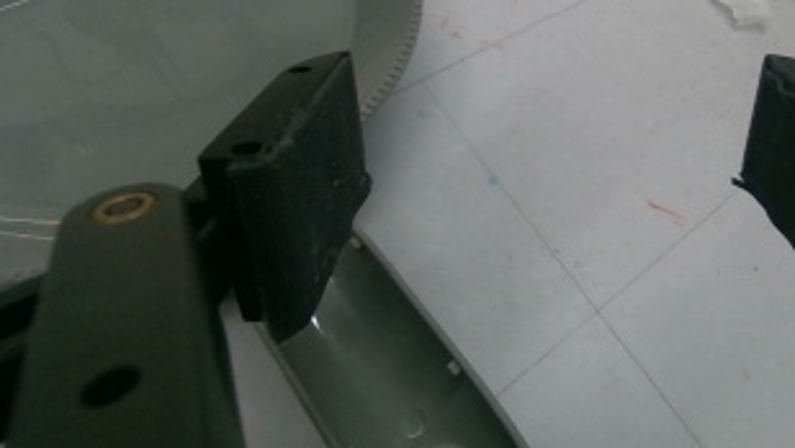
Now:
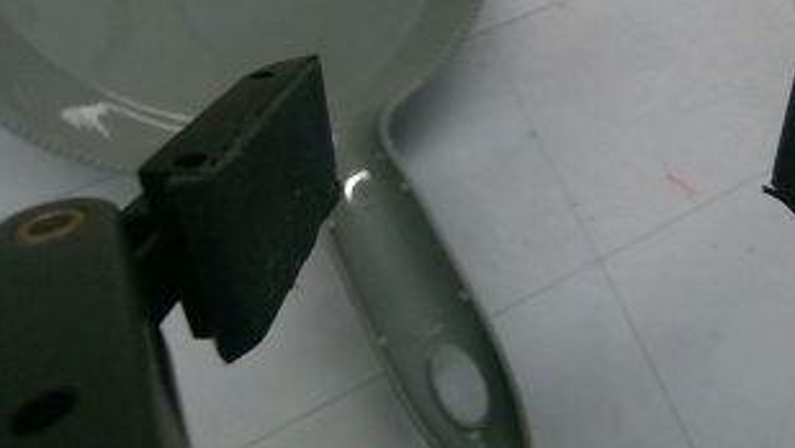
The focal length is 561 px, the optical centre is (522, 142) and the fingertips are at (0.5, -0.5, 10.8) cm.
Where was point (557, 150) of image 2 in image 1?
[523, 194]
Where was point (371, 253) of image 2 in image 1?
[325, 344]
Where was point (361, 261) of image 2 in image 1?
[313, 362]
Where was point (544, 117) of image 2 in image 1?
[501, 160]
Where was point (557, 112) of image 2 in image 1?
[514, 153]
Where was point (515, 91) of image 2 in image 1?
[465, 137]
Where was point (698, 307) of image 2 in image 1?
[720, 345]
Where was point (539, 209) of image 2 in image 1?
[517, 263]
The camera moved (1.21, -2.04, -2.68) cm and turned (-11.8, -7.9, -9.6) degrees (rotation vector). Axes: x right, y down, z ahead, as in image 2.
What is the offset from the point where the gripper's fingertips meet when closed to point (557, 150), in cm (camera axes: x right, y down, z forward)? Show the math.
Match in image 1: (523, 194)
Lens distortion: small
With the camera's turn undone = (523, 194) rotated by (11.8, 7.9, 9.6) degrees = (602, 84)
Disparity in y = 84 − 150 = -66 px
Pixels from centre = 84 − 142 = -58 px
Depth = (focal length × move down − pixels from centre × move ahead) ÷ disparity = (561 × (-2.04) − (-58) × (-2.68)) ÷ (-66) = (-1144.44 − 155.44) ÷ (-66) = -1299.88 ÷ (-66) = 19.7 cm
Right of the camera = (x − centre x) × depth ÷ focal length = (557 − 522) × 19.7 ÷ 561 = 1.2 cm
Down from the camera = (y − centre y) × depth ÷ focal length = (150 − 142) × 19.7 ÷ 561 = 0.3 cm
From the fingertips = (right, down, depth) − fingertips = (1.2, 0.3, 19.7) − (0.5, -0.5, 10.8) = (0.7, 0.8, 8.9) cm
Between the fingers? no
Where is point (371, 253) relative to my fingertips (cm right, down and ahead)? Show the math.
Match in image 1: (325, 344)
Lens distortion: small
With the camera's turn undone = (325, 344) rotated by (11.8, 7.9, 9.6) degrees = (396, 190)
Disparity in y = 190 − 253 = -63 px
Pixels from centre = 190 − 142 = 48 px
Depth = (focal length × move down − pixels from centre × move ahead) ÷ disparity = (561 × (-2.04) − 48 × (-2.68)) ÷ (-63) = (-1144.44 − (-128.64)) ÷ (-63) = -1015.8 ÷ (-63) = 16.1 cm
Right of the camera = (x − centre x) × depth ÷ focal length = (371 − 522) × 16.1 ÷ 561 = -4.3 cm
Down from the camera = (y − centre y) × depth ÷ focal length = (253 − 142) × 16.1 ÷ 561 = 3.2 cm
From the fingertips = (right, down, depth) − fingertips = (-4.3, 3.2, 16.1) − (0.5, -0.5, 10.8) = (-4.8, 3.7, 5.3) cm
Between the fingers? no
